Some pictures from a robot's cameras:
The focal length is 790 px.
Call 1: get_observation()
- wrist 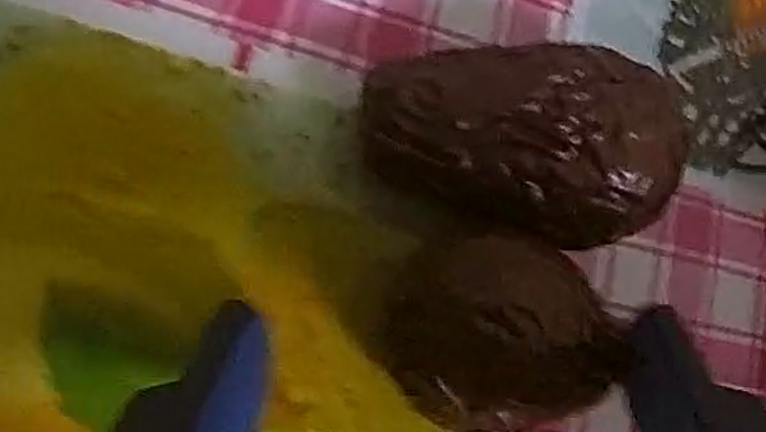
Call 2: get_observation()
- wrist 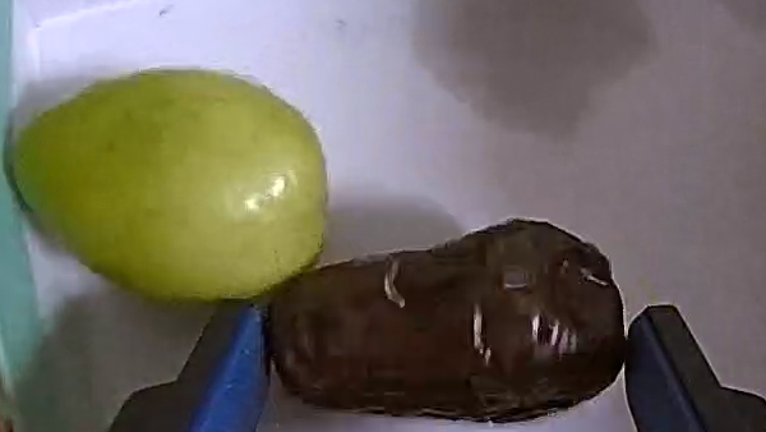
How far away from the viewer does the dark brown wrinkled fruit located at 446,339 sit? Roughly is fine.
11 centimetres, roughly.
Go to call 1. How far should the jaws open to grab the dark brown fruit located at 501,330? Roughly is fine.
Probably around 3 centimetres.
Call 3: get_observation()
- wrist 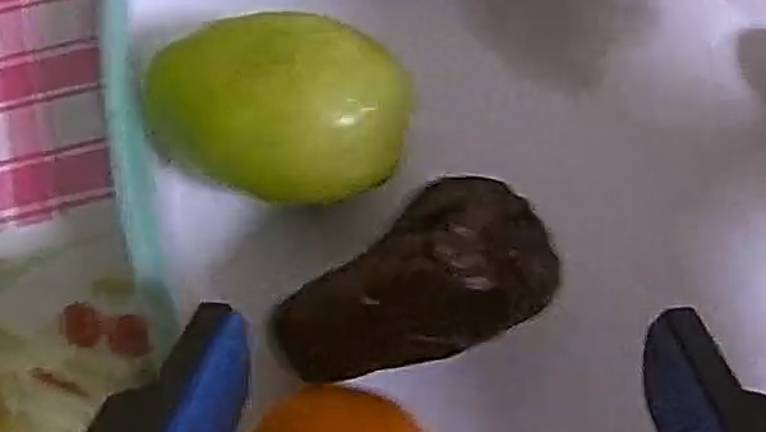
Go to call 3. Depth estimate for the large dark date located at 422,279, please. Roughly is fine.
Roughly 12 centimetres.
